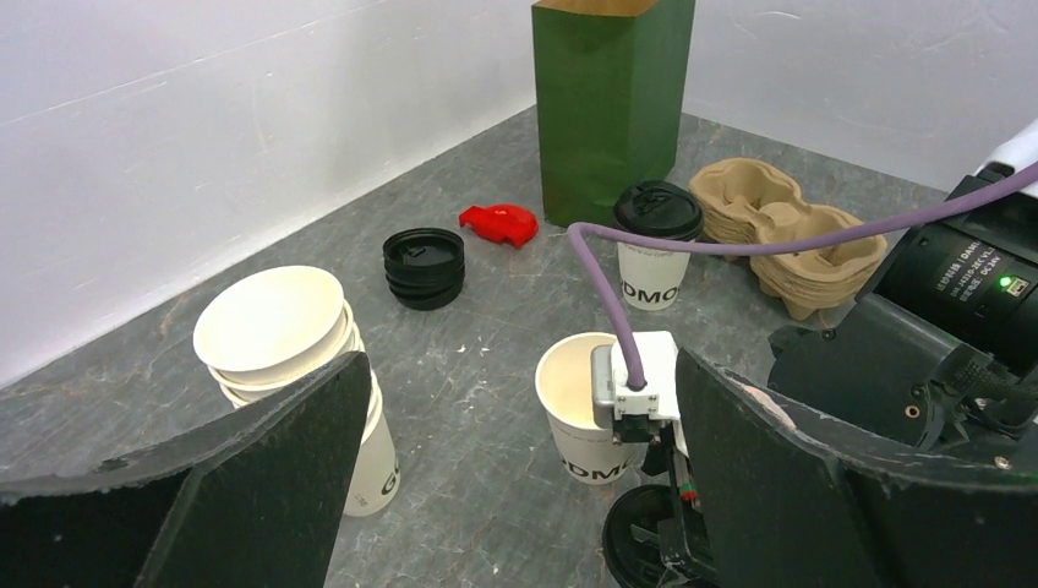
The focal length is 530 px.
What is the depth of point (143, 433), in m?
0.522
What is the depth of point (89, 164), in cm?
57.5
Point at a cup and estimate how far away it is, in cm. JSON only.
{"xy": [596, 459], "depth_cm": 40.4}
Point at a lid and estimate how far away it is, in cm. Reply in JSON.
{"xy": [657, 211], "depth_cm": 51.6}
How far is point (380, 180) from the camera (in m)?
0.829
